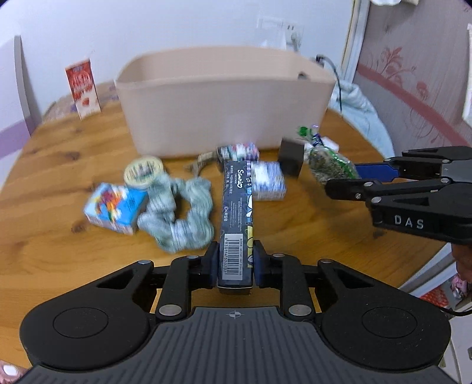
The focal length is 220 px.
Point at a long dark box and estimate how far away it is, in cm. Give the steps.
Position in the image: (235, 265)
Opposite edges: (220, 227), (252, 227)
Span in pixels = 252 - 220 = 32 px
Physical span ≈ 2.0 cm
Distance from the camera = focal length · physical span / span in pixels = 220 · 2.0 / 32 = 13.8 cm
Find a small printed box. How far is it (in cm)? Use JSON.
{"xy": [114, 207], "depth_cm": 20.8}
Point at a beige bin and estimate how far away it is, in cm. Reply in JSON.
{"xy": [189, 100], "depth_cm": 22.0}
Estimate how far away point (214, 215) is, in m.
0.235
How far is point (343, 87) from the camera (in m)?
0.649
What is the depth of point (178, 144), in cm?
26.7
